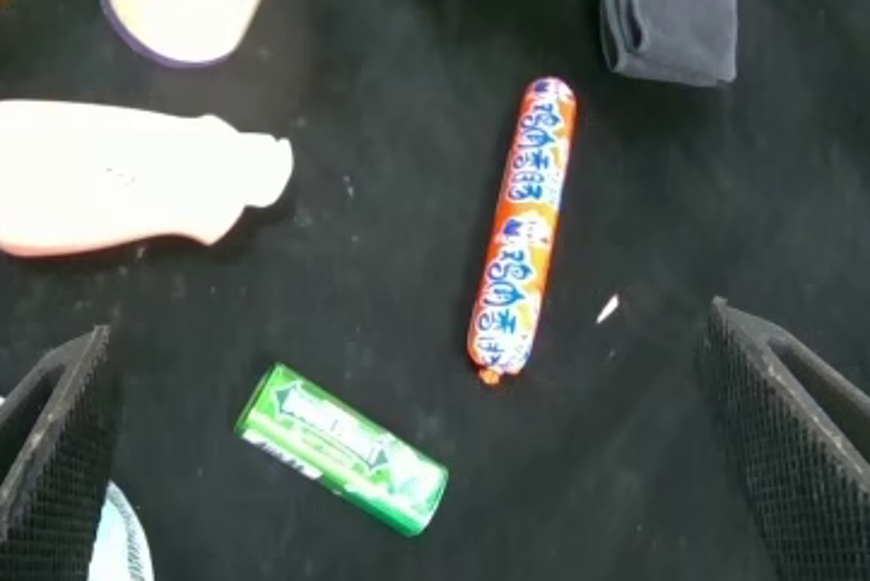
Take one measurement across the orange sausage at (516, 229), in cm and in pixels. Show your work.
Physical size: about 2.9 cm
Edges: (491, 224), (555, 238)
Apparent size = sqrt((555 - 491)^2 + (238 - 224)^2) = 66 px
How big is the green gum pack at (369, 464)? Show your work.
Physical size: about 8.2 cm
Edges: (253, 395), (437, 505)
Apparent size = sqrt((437 - 253)^2 + (505 - 395)^2) = 214 px
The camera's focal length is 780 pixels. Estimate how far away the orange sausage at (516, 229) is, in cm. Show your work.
Distance = focal length * physical size / apparent size = 780 * 2.9 / 66 = 34.3 cm
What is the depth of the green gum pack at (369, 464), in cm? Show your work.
Distance = focal length * physical size / apparent size = 780 * 8.2 / 214 = 29.9 cm
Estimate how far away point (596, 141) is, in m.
0.426
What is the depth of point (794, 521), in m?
0.095
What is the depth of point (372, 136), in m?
0.362
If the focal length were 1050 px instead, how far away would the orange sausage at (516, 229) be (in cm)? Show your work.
Distance = focal length * physical size / apparent size = 1050 * 2.9 / 66 = 46.1 cm
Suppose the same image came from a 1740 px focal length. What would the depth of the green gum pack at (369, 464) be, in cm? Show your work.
Distance = focal length * physical size / apparent size = 1740 * 8.2 / 214 = 66.7 cm
